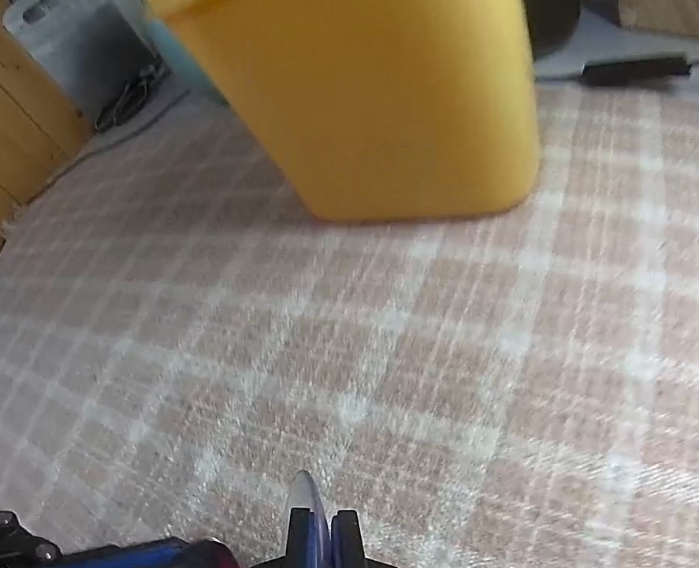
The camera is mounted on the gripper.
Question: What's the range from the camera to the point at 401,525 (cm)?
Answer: 13.8 cm.

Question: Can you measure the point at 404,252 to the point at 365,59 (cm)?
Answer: 8.9 cm.

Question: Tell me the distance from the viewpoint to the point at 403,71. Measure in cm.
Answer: 15.7 cm.

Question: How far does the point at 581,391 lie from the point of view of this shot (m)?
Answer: 0.146 m.

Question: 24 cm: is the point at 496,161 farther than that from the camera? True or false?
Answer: False.

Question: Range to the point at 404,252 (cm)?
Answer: 21.5 cm.

